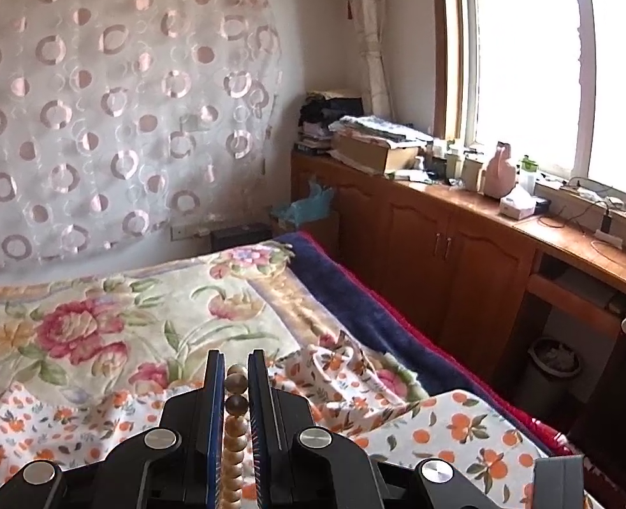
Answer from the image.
- nearer the camera? the spot at pixel (81, 291) or the spot at pixel (2, 138)
A. the spot at pixel (2, 138)
B. the spot at pixel (81, 291)
- B
- nearer the camera? the spot at pixel (330, 53) or the spot at pixel (299, 277)
A. the spot at pixel (330, 53)
B. the spot at pixel (299, 277)
- B
- nearer the camera? the spot at pixel (375, 180) or the spot at pixel (177, 440)
A. the spot at pixel (375, 180)
B. the spot at pixel (177, 440)
- B
- Estimate the distance between the camera and the spot at pixel (307, 86).
A. 4 feet
B. 7 feet
- B
- For the log: distance between the spot at pixel (2, 138) and the spot at pixel (81, 291)?
A. 3 feet
B. 6 feet
- A
- I need the actual distance from the spot at pixel (307, 86) to the spot at pixel (299, 277), not the on-screen one.
A. 9 feet
B. 4 feet
- B
